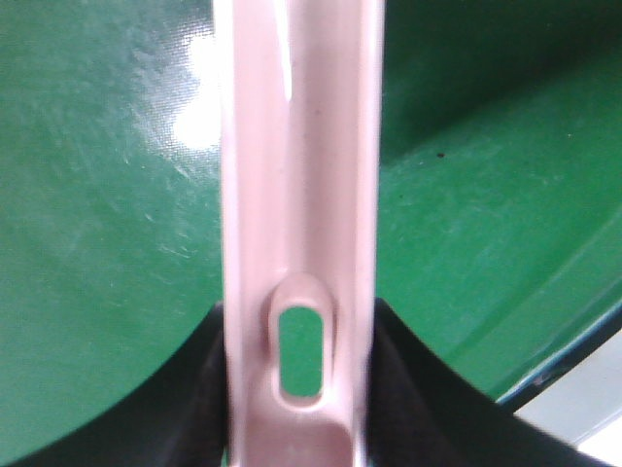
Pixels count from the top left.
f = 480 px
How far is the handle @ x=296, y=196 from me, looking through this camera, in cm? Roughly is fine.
12

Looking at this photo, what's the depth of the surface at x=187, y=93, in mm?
173

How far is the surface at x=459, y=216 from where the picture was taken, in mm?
192

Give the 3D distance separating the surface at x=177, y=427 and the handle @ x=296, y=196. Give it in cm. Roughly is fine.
6

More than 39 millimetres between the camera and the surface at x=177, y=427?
Yep

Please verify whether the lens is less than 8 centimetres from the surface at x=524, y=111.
Nope

